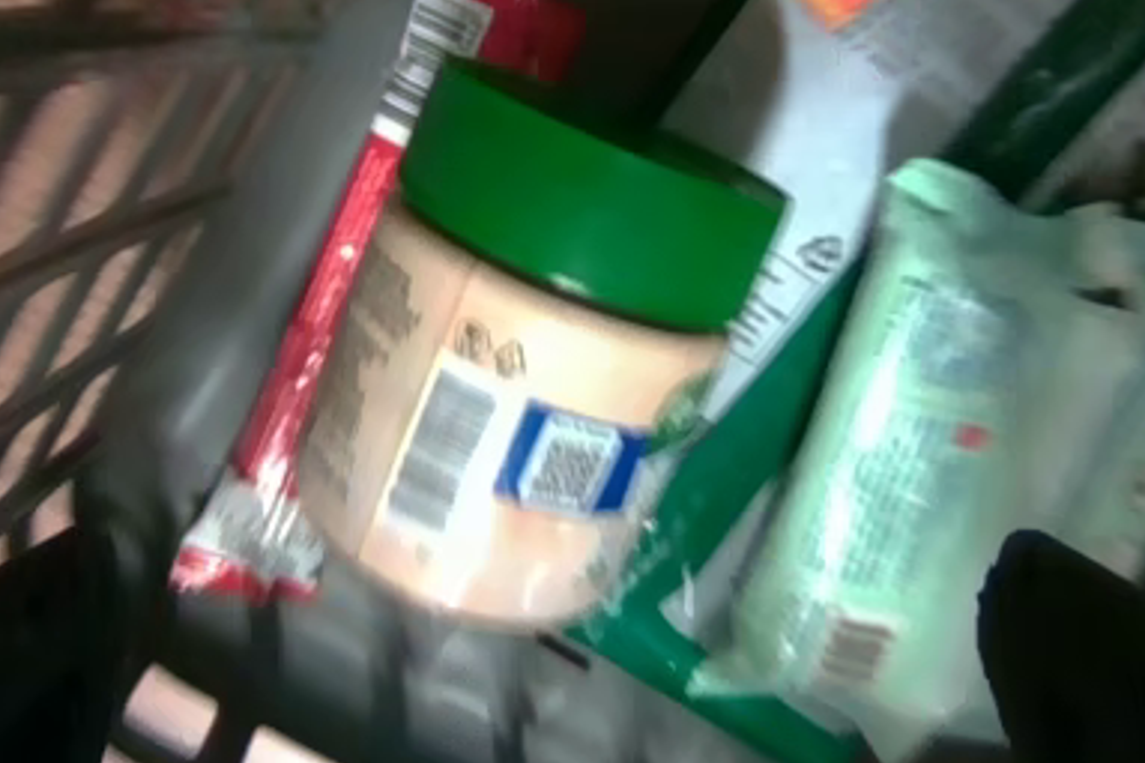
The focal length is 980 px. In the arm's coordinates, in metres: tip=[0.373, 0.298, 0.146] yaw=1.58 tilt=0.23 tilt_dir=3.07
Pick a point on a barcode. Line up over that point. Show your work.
Barcode: at (461, 405)
Where the gripper would land: (534, 383)
Gap right in the image ≈ -0.011 m
Gap up in the image ≈ -0.004 m
Image right, in the arm's axes = (cos(yaw), sin(yaw)) = (cos(1.58), sin(1.58)) = (-0.009, 1.000)
Image up, in the arm's axes = (-sin(yaw), cos(yaw)) = (-1.000, -0.009)
Move = gap right × image right + gap up × image up = -0.011 × (-0.009, 1.000) + (-0.004) × (-1.000, -0.009) = (0.004, -0.011) m
New position = tip + move = (0.373, 0.298) + (0.004, -0.011) = (0.377, 0.287) m
Distance to move = √(0.004² + (-0.011)²) = 0.012 m
Already lined up (within 0.02 m)? 0.012 < 0.02, so yes
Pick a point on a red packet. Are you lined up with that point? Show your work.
Red packet: at (488, 16)
Where the gripper would land: (534, 383)
Gap right in the image ≈ -0.009 m
Gap up in the image ≈ 0.054 m
Image right, in the arm's axes = (cos(yaw), sin(yaw)) = (cos(1.58), sin(1.58)) = (-0.009, 1.000)
Image up, in the arm's axes = (-sin(yaw), cos(yaw)) = (-1.000, -0.009)
Move = gap right × image right + gap up × image up = -0.009 × (-0.009, 1.000) + 0.054 × (-1.000, -0.009) = (-0.054, -0.009) m
New position = tip + move = (0.373, 0.298) + (-0.054, -0.009) = (0.319, 0.289) m
Distance to move = √((-0.054)² + (-0.009)²) = 0.055 m
Lined up (within 0.02 m)? 0.055 ≥ 0.02, so no
